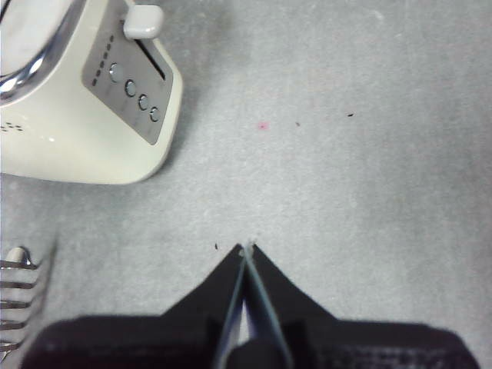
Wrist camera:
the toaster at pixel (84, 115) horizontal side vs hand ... Left.
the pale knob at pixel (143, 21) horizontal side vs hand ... Left.
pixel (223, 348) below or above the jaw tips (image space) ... Below.
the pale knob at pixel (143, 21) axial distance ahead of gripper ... 16.7 centimeters.
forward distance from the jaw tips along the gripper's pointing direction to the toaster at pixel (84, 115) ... 13.3 centimeters.
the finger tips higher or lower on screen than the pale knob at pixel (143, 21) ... Lower.
